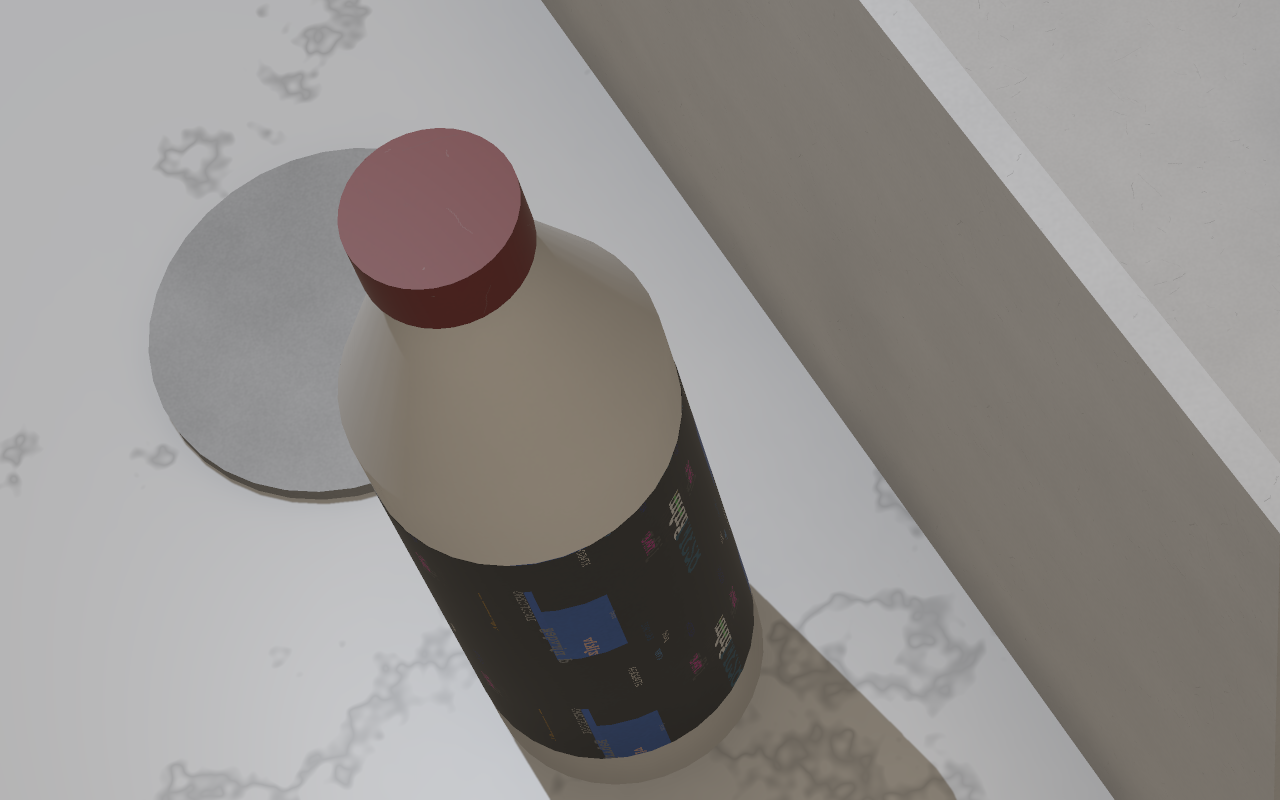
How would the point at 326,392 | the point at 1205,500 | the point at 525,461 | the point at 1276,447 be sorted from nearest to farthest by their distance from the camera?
1. the point at 1205,500
2. the point at 525,461
3. the point at 1276,447
4. the point at 326,392

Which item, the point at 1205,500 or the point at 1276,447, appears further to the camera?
the point at 1276,447

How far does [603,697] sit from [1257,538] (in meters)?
0.208

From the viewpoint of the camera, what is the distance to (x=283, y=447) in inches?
27.50

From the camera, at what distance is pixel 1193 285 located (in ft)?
2.232

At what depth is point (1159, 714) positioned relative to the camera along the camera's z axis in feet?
1.801

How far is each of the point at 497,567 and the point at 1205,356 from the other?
18.8cm

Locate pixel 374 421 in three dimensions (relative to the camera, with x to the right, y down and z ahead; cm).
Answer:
(-4.5, 0.4, 54.1)

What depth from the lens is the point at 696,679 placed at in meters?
0.624

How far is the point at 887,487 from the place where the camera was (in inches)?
26.53

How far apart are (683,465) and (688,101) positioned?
0.102m

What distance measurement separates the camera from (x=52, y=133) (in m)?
0.754

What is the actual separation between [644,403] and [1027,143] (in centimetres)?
19.0

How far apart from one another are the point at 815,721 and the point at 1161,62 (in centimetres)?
17.2

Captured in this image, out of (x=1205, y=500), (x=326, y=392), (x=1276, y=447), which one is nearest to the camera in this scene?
(x=1205, y=500)

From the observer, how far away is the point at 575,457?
0.537 m

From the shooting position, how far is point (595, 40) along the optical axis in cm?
70.7

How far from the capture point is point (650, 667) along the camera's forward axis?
607 millimetres

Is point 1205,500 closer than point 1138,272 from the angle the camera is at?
Yes

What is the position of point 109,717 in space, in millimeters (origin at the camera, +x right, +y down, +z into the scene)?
(-114, 68, 680)

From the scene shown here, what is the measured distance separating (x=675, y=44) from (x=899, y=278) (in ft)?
0.312

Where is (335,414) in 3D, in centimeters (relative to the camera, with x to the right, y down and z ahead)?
(-6.7, 0.3, 70.0)

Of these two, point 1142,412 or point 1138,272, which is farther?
point 1138,272
